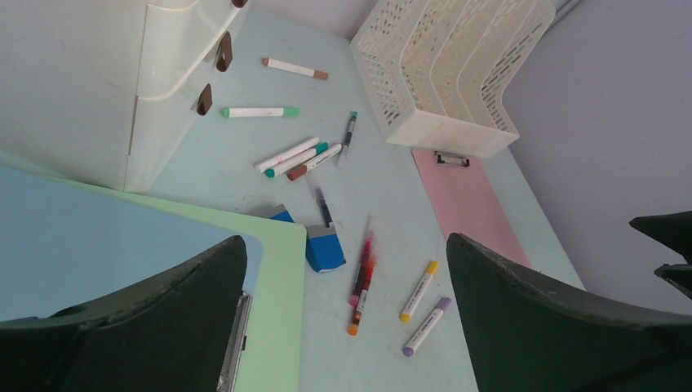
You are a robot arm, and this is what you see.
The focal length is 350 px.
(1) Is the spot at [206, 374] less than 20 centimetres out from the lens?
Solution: Yep.
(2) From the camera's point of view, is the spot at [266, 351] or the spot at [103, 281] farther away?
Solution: spot at [266, 351]
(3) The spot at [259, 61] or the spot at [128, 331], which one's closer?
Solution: spot at [128, 331]
